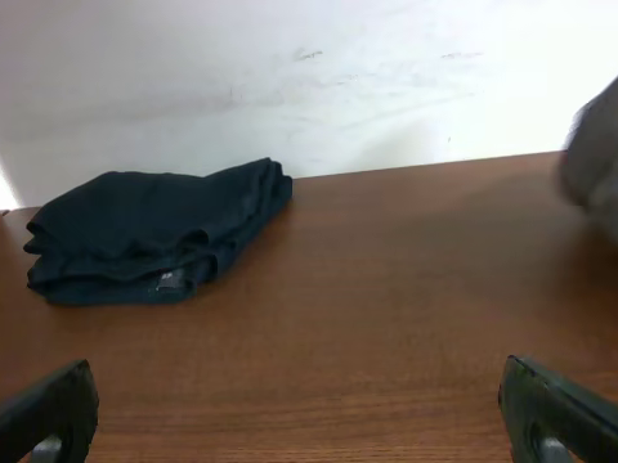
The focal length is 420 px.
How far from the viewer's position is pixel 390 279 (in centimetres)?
39.7

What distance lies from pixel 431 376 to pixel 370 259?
0.155m

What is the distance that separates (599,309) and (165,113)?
56.0 cm

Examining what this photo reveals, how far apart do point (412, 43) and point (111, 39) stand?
0.396 metres

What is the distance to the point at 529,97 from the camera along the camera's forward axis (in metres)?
0.562

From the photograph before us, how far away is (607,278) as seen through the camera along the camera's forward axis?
359 mm

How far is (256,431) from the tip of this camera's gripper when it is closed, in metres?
0.208

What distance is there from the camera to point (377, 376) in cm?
30.3

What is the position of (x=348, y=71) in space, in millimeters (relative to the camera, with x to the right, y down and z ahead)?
(52, -213, 555)

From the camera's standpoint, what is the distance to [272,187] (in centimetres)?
54.1

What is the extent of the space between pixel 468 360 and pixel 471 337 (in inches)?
0.96

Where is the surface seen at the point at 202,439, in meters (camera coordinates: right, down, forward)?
(-0.071, 0.139, 0.276)

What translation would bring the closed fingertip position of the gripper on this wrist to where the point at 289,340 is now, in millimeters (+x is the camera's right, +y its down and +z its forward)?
(-14, 56, 250)

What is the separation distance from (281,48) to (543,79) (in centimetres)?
34.7

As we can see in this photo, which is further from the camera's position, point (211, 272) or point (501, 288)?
point (211, 272)

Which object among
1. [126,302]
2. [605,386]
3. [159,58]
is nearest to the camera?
[605,386]

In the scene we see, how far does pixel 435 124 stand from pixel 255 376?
43.4 cm

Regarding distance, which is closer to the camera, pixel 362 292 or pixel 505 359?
pixel 505 359

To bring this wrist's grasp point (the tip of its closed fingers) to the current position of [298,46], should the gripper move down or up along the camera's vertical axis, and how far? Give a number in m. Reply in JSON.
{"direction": "up", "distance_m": 0.274}

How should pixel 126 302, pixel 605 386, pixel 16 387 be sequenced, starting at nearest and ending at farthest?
pixel 605 386, pixel 16 387, pixel 126 302

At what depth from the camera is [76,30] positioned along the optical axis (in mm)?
544

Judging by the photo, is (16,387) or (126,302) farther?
(126,302)

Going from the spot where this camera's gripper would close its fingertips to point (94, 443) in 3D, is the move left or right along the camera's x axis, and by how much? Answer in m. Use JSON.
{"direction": "left", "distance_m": 0.146}

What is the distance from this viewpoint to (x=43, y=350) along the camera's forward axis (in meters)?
0.374

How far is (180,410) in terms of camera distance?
298mm

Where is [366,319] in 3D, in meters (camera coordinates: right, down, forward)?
(0.048, 0.075, 0.354)

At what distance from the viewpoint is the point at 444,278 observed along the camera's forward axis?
0.388 m
